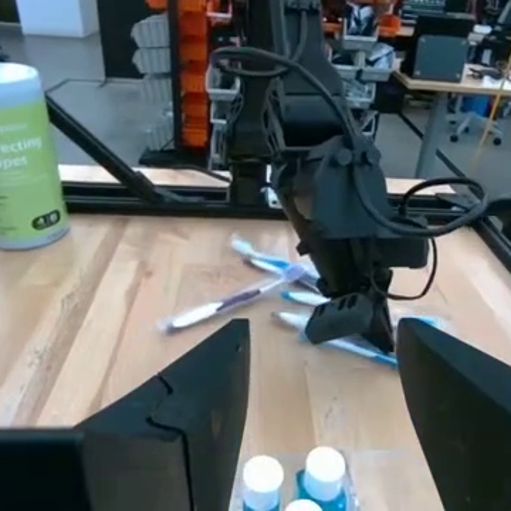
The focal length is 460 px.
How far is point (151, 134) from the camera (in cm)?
279.3
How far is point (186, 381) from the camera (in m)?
0.071
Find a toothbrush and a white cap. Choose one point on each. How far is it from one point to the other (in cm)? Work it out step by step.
Toothbrush: at (202, 312), depth ≈ 50.6 cm
White cap: at (263, 470), depth ≈ 26.2 cm
Difference in the image plane ≈ 9.7 cm
Depth difference = 50.6 − 26.2 = 24.4 cm
Straight-line distance = √(difference in the image plane² + depth difference²) = √(9.7² + 24.4²) = 26.3 cm
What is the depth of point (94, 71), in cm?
448.8
